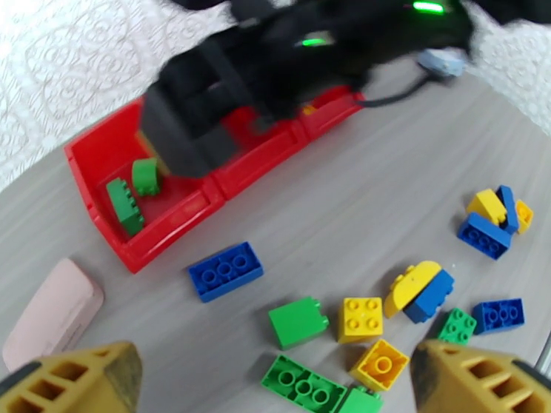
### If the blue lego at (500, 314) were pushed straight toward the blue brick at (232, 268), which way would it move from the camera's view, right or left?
left

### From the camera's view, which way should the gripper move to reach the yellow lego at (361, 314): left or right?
right

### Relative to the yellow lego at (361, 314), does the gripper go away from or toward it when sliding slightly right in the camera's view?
toward

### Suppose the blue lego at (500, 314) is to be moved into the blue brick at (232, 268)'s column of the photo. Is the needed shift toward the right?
no

